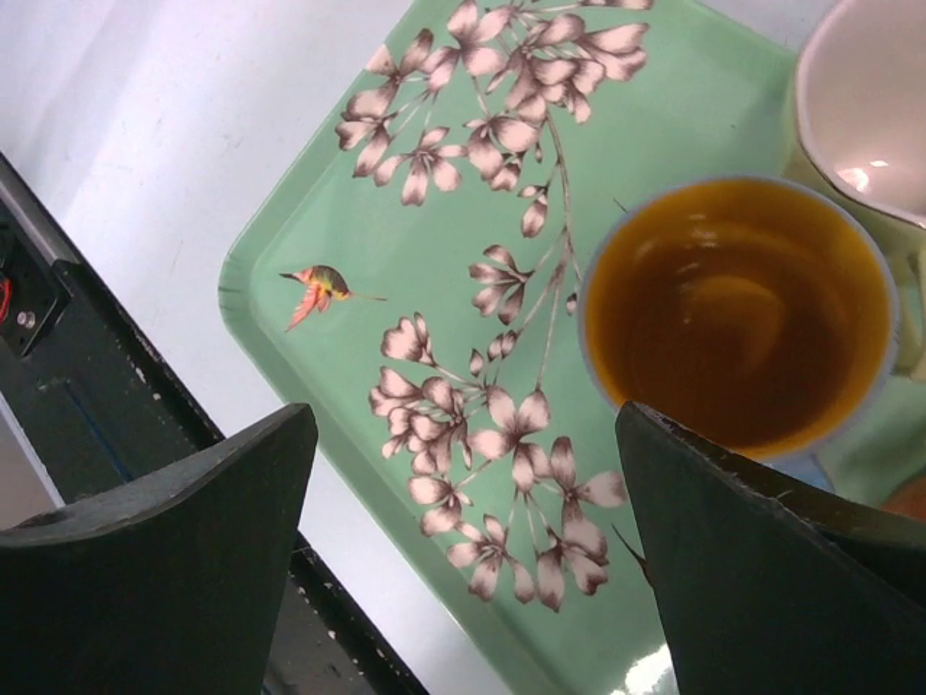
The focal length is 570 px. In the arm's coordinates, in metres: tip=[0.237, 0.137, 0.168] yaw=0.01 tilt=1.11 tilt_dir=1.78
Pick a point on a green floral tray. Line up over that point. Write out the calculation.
Green floral tray: pixel (494, 141)
Spot straight below the gripper: (576, 433)
Offset right in the picture ≈ -0.038 m
Offset up in the picture ≈ 0.166 m
Picture right, in the arm's axes = (cos(yaw), sin(yaw)) = (cos(0.01), sin(0.01)) = (1.000, 0.010)
Picture up, in the arm's axes = (-sin(yaw), cos(yaw)) = (-0.010, 1.000)
Move = offset right × picture right + offset up × picture up = -0.038 × (1.000, 0.010) + 0.166 × (-0.010, 1.000) = (-0.040, 0.166) m
Target = tip + move = (0.237, 0.137) + (-0.040, 0.166) = (0.197, 0.303) m
Length of the move = √((-0.040)² + 0.166²) = 0.171 m
Already lined up (within 0.02 m)? 0.171 ≥ 0.02, so no
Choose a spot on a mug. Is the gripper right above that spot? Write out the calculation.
Mug: pixel (741, 307)
Spot straight below the gripper: (576, 433)
Offset right in the picture ≈ 0.081 m
Offset up in the picture ≈ 0.055 m
Picture right, in the arm's axes = (cos(yaw), sin(yaw)) = (cos(0.01), sin(0.01)) = (1.000, 0.010)
Picture up, in the arm's axes = (-sin(yaw), cos(yaw)) = (-0.010, 1.000)
Move = offset right × picture right + offset up × picture up = 0.081 × (1.000, 0.010) + 0.055 × (-0.010, 1.000) = (0.080, 0.056) m
Target = tip + move = (0.237, 0.137) + (0.080, 0.056) = (0.317, 0.193) m
Length of the move = √(0.080² + 0.056²) = 0.098 m
Lined up (within 0.02 m)? 0.098 ≥ 0.02, so no
